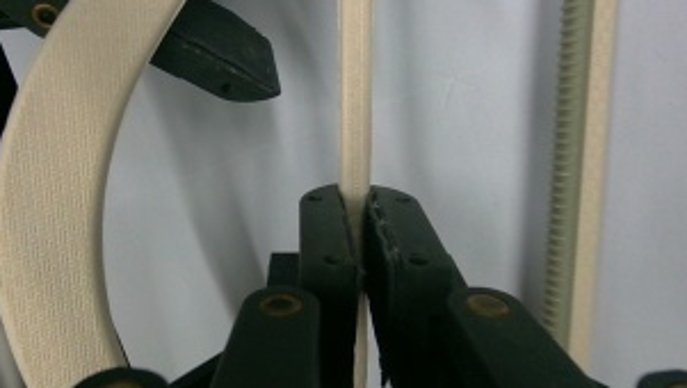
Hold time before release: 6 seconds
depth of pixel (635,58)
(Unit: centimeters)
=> ~11.8 cm
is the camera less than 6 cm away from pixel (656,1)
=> No
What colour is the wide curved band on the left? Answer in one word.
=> Cream
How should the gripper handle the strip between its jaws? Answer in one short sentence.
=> Hold it firmly but gently, and avoid twisting or creasing it.
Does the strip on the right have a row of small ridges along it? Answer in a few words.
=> Yes, it has ridges.
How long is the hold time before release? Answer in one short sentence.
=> The hold time before release is 6 seconds.
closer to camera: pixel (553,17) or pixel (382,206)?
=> Pixel (382,206)
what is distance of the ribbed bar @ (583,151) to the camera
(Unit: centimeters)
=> ~12.1 cm
